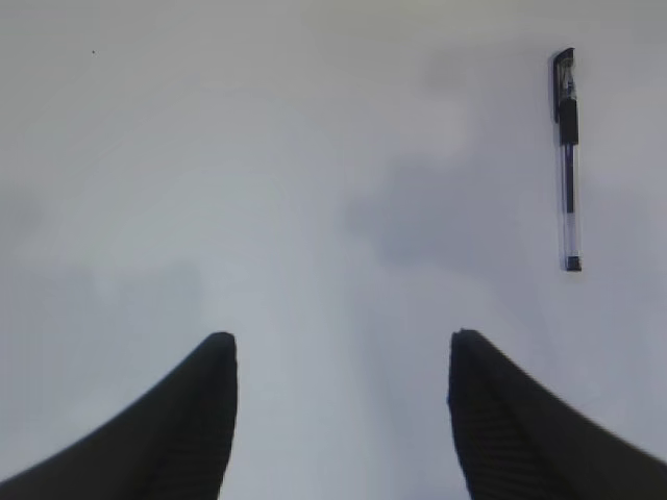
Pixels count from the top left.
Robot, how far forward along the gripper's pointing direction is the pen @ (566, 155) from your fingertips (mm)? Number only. 229
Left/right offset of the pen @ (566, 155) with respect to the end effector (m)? 0.146 right
